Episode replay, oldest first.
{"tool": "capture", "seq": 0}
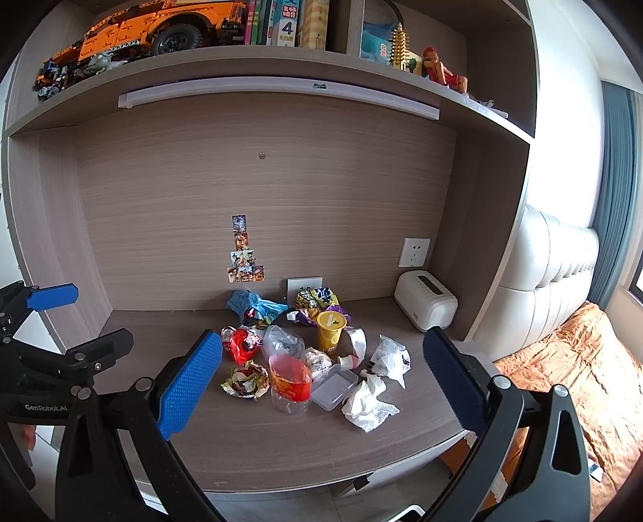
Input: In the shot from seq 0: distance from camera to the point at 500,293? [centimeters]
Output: about 62.7 centimetres
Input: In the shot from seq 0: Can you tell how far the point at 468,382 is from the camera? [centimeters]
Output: about 6.9 centimetres
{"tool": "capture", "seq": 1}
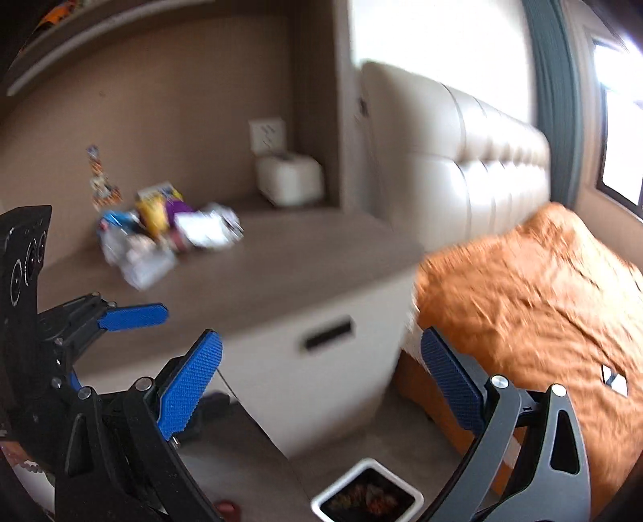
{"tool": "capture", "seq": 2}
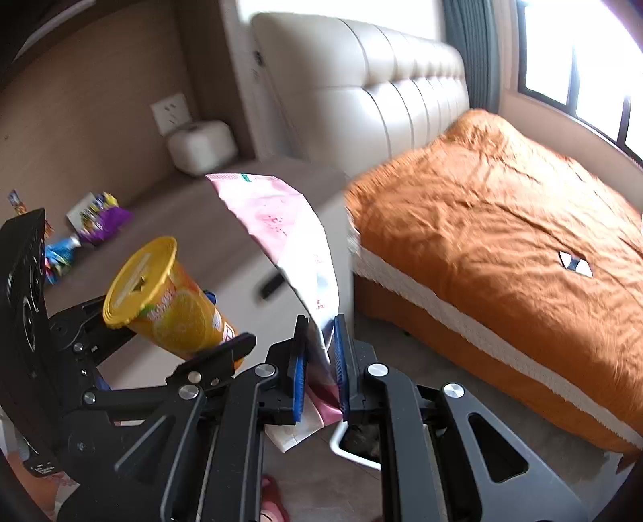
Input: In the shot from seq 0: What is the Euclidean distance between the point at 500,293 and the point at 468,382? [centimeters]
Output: about 76.3 centimetres
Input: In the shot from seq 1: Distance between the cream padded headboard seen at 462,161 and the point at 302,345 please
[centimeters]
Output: about 72.4 centimetres
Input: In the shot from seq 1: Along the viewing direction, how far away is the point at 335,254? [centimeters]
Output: about 33.8 centimetres
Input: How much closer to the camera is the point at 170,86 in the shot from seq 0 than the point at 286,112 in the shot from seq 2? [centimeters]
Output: 34.9 centimetres
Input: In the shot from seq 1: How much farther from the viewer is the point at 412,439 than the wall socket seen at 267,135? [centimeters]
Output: about 18.9 centimetres
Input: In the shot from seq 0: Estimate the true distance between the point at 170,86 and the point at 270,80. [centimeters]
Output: about 13.5 centimetres
